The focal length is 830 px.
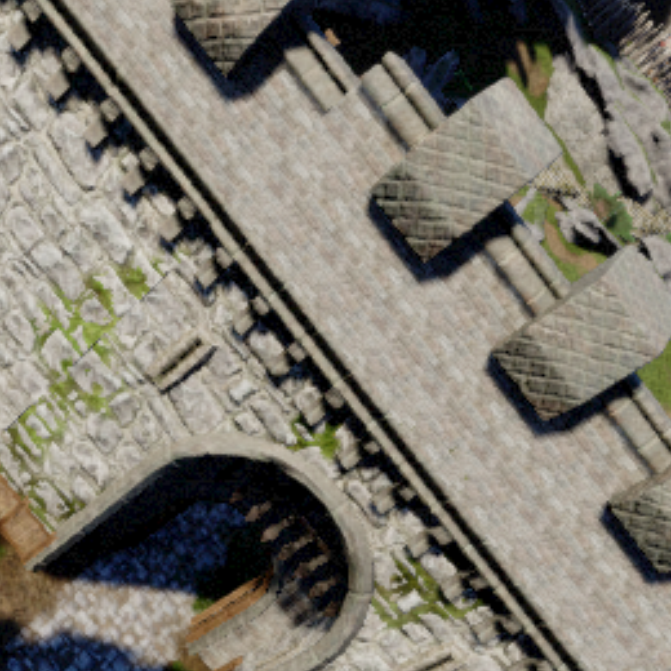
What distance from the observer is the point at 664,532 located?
12.9 metres

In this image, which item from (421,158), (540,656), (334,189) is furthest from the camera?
(540,656)

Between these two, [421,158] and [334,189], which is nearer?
[421,158]

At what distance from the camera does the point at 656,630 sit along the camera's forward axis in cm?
1368

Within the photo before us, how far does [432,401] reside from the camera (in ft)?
45.0

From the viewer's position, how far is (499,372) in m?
13.4

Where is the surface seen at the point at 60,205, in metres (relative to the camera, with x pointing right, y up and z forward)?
(-4.98, 2.26, 14.98)

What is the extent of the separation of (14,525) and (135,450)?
3505mm

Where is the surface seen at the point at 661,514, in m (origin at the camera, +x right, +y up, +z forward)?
(4.74, -2.77, 12.84)

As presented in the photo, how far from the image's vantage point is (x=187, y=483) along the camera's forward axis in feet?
60.1

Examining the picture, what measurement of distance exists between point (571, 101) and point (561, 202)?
21.9 feet

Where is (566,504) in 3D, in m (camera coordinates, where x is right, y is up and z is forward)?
(3.60, -2.79, 13.60)

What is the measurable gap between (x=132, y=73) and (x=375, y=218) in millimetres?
4485

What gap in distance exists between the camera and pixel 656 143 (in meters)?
49.1

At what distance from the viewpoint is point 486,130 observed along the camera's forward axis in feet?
40.6

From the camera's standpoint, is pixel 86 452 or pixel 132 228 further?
pixel 86 452

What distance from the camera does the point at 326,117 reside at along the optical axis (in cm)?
1328

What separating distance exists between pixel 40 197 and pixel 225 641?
35.9ft

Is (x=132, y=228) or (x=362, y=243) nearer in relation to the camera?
(x=362, y=243)

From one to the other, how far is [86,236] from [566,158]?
3821cm

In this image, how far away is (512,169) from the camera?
12402 mm

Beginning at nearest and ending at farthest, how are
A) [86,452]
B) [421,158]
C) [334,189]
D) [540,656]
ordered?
[421,158] < [334,189] < [540,656] < [86,452]

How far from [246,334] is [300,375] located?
1.19 m
